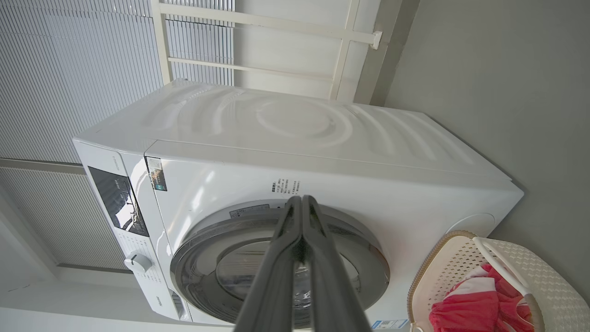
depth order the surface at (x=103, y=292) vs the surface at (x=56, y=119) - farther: the surface at (x=103, y=292)
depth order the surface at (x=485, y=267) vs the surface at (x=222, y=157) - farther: the surface at (x=485, y=267)
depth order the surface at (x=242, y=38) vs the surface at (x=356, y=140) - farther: the surface at (x=242, y=38)
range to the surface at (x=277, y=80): 1.08 m
